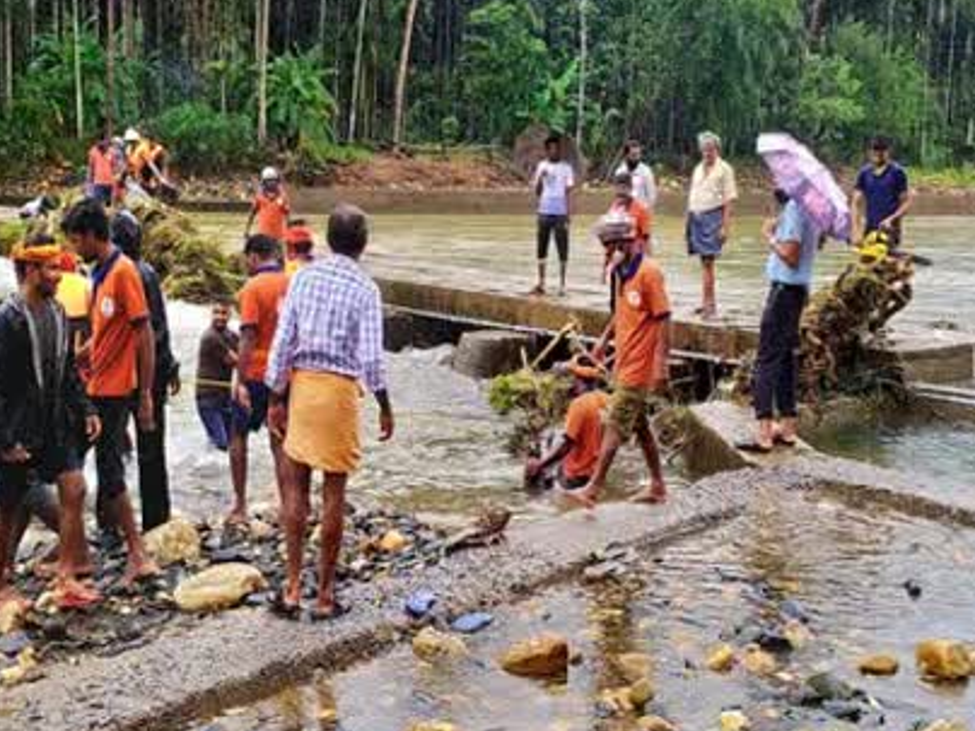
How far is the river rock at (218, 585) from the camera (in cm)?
600.8
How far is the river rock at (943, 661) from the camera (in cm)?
503.9
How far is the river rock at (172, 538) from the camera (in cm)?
681.2
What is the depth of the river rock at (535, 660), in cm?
512.1
